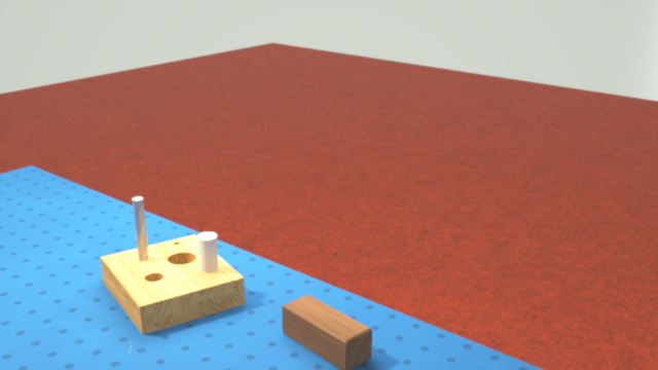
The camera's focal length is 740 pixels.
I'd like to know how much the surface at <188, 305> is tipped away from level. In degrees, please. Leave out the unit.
90
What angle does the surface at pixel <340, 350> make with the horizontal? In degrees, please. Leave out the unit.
90
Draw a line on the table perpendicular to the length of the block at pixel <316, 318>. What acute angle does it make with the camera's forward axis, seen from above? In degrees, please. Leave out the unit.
47
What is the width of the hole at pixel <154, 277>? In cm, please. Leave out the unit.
2
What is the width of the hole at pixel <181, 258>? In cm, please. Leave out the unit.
3
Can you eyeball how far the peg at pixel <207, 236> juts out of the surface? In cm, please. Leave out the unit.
3
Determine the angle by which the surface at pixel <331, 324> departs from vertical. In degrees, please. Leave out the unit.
90
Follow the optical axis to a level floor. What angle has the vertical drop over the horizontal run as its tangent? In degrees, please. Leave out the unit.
20
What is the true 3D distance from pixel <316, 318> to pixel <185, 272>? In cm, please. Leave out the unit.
15
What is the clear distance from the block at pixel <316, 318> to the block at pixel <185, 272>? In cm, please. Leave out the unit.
6
